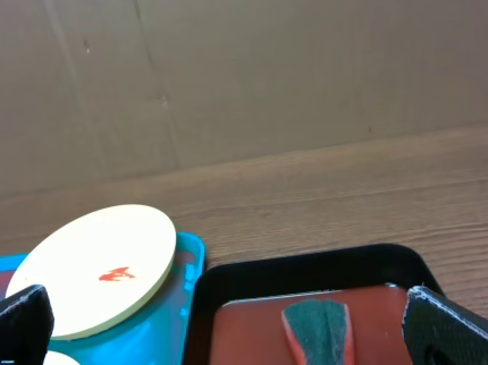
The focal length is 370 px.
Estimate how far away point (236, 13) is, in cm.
54.8
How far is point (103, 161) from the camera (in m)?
0.68
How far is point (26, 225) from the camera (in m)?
0.58
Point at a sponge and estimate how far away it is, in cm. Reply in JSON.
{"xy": [316, 320], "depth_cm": 26.9}
